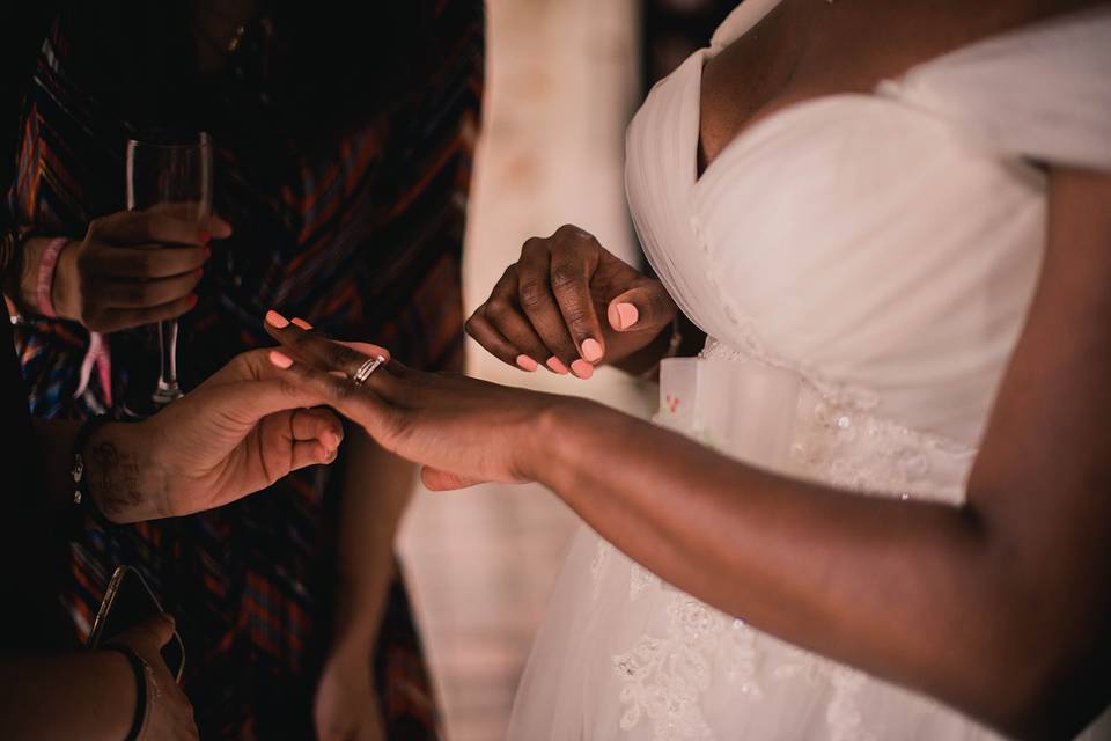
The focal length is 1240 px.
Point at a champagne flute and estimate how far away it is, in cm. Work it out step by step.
Pixel: (178, 196)
Endpoints: (164, 404), (169, 131)
Span in the image = sqrt((169 - 164)^2 + (404 - 131)^2) = 273 px
True span: about 18.6 cm
Distance = focal length * true span / span in the image = 1240 * 18.6 / 273 = 84.5 cm
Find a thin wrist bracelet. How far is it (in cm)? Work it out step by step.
Pixel: (49, 276)
Endpoints: (43, 315), (54, 239)
Span in the image = sqrt((54 - 43)^2 + (315 - 239)^2) = 77 px
True span: about 5.5 cm
Distance = focal length * true span / span in the image = 1240 * 5.5 / 77 = 88.6 cm
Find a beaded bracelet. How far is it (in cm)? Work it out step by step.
Pixel: (79, 466)
Endpoints: (82, 512), (89, 417)
Span in the image = sqrt((89 - 82)^2 + (512 - 417)^2) = 95 px
True span: about 6.5 cm
Distance = focal length * true span / span in the image = 1240 * 6.5 / 95 = 84.8 cm
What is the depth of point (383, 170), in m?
1.029
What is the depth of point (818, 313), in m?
0.705
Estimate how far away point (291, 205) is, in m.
0.959
